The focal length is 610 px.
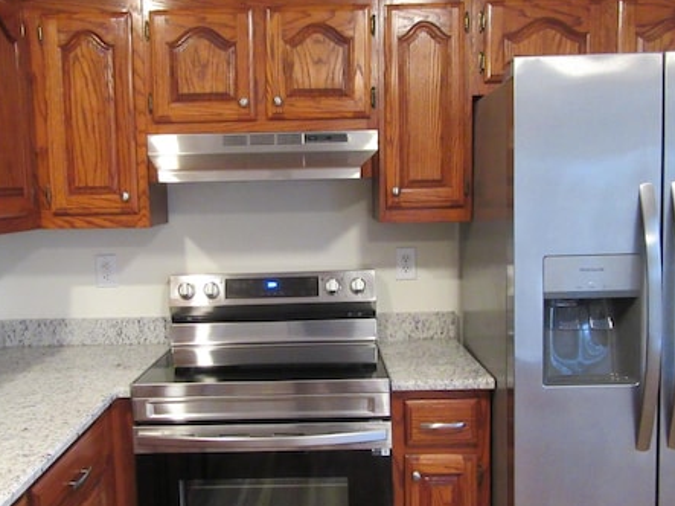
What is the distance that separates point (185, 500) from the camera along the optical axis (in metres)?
1.86

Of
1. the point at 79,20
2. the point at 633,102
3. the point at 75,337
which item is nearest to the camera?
the point at 633,102

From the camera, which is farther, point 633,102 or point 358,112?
point 358,112

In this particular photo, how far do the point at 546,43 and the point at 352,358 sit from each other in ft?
4.00

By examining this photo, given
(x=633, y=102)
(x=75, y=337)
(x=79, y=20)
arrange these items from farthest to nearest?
(x=75, y=337), (x=79, y=20), (x=633, y=102)

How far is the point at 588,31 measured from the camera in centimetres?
204

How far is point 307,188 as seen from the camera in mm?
2377

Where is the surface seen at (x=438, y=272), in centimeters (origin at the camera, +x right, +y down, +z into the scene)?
(39, 8, 241)

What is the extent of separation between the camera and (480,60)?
204cm

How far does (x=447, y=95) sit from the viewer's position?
204 centimetres

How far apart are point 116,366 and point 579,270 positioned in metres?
1.49

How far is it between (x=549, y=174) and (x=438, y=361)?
29.2 inches

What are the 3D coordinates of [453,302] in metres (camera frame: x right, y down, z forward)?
(0.45, 0.20, 2.42)

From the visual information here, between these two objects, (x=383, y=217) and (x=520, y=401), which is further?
(x=383, y=217)

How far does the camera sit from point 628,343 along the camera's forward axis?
67.6 inches

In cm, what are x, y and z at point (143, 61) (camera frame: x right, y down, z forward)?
(-64, -63, 201)

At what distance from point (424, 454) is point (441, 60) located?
126 cm

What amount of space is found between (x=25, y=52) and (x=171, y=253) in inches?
33.8

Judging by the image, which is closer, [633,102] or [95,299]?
[633,102]

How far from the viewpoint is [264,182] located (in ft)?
7.79

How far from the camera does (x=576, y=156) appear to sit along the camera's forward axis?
5.41 ft

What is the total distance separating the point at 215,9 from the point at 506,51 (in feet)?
3.13

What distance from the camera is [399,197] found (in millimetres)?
2065
